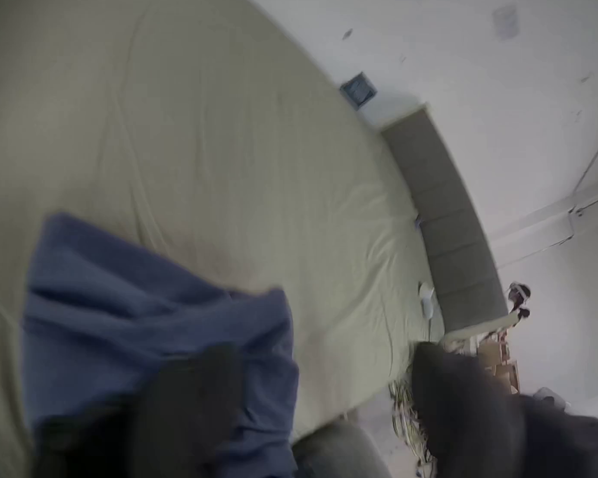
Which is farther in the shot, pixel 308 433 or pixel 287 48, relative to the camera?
pixel 287 48

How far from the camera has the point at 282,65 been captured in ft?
1.772

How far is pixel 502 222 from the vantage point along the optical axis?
3.139m

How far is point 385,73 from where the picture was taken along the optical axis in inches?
38.68

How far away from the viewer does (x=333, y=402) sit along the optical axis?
12.02 inches

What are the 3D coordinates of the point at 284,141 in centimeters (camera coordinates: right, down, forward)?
(-2.9, -17.8, 42.7)

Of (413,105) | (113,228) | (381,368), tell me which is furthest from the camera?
(413,105)

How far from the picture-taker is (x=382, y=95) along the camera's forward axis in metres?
1.117

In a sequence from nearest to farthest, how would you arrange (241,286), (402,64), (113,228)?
(113,228)
(241,286)
(402,64)

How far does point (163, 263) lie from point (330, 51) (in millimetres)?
1119

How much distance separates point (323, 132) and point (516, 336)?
5593 millimetres

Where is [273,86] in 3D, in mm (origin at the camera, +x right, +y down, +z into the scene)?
(-62, -326, 462)

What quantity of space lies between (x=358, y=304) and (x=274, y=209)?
0.807 feet

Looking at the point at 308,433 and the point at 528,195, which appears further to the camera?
the point at 528,195

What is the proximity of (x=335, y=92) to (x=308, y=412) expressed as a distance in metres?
1.006

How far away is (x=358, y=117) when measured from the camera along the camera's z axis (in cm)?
96.8

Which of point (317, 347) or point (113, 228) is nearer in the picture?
point (113, 228)

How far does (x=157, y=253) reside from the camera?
0.637 ft

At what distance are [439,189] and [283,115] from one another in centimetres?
84.0

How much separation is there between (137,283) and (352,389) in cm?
35.2

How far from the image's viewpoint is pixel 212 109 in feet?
0.999

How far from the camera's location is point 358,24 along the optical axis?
2.445ft

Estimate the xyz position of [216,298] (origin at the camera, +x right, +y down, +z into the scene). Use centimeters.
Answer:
(-7.7, 5.4, 21.5)
